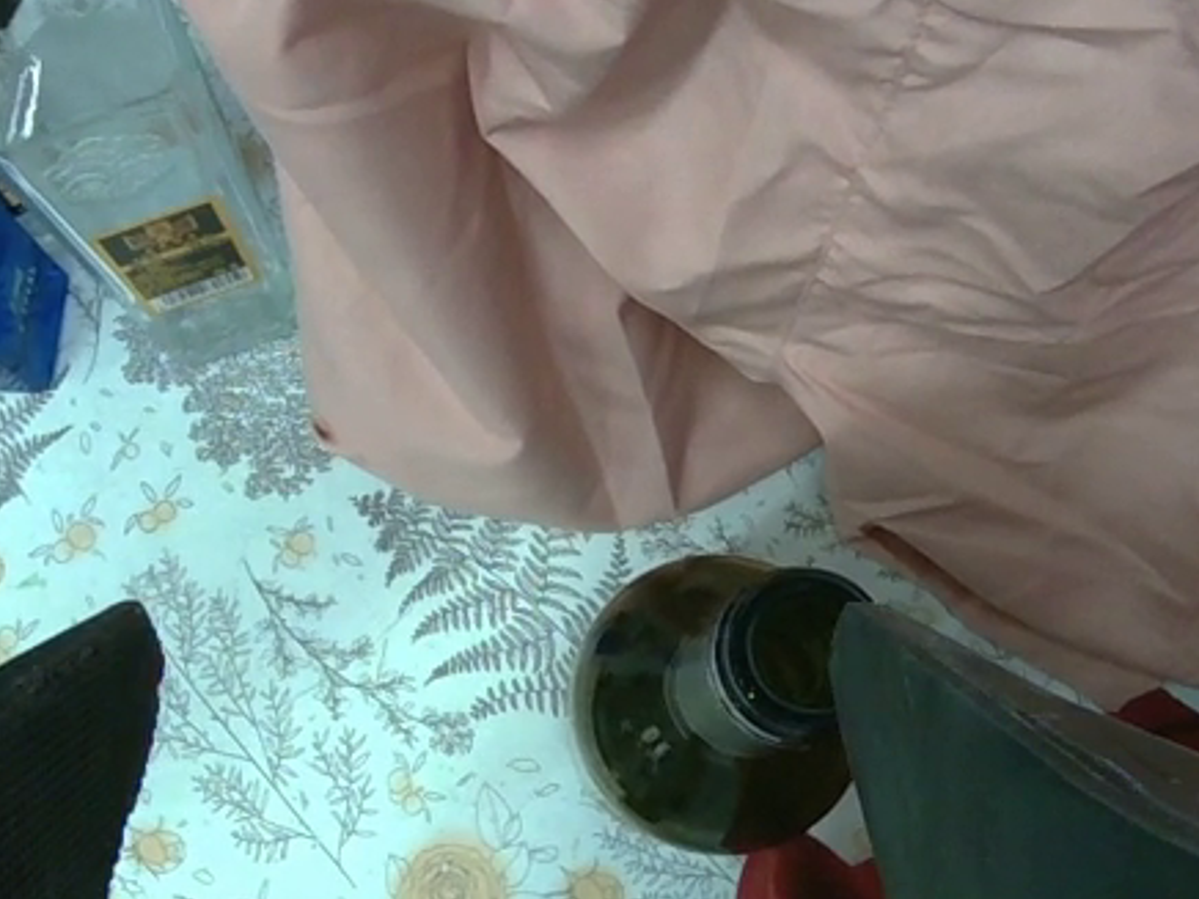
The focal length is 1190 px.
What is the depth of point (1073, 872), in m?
0.09
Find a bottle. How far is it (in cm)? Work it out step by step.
Location: (677, 773)
Endpoints: (699, 847), (729, 557)
Span in the image = √((729 − 699)² + (847 − 557)²) = 292 px
Real span ≈ 7.0 cm
Depth = focal length × real span / span in the image = 1190 × 7.0 / 292 = 28.5 cm
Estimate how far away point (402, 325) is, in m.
0.36
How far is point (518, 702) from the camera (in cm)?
47.8
